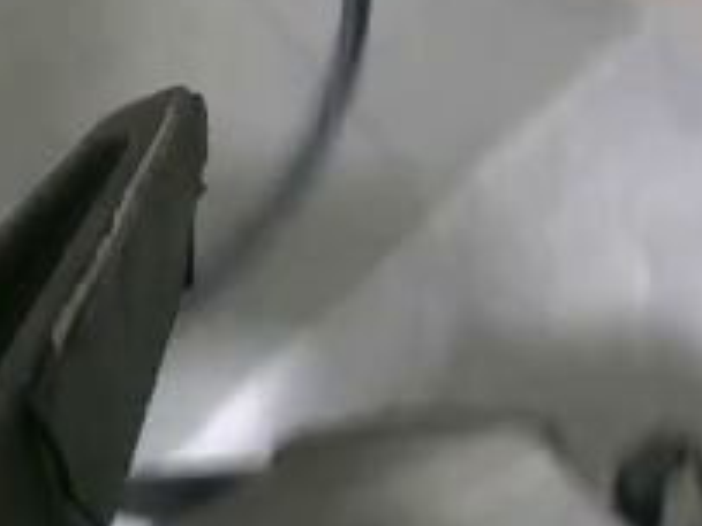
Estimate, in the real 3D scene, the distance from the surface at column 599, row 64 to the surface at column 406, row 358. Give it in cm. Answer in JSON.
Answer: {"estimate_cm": 28.7}
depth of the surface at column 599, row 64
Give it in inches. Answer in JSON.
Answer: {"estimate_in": 36.0}
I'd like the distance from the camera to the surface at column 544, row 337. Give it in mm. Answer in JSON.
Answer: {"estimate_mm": 866}
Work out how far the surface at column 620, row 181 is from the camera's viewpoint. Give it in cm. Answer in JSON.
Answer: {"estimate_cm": 87.8}
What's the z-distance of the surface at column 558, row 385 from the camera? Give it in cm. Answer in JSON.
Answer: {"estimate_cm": 84.5}
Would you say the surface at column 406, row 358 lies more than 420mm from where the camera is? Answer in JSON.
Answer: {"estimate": true}
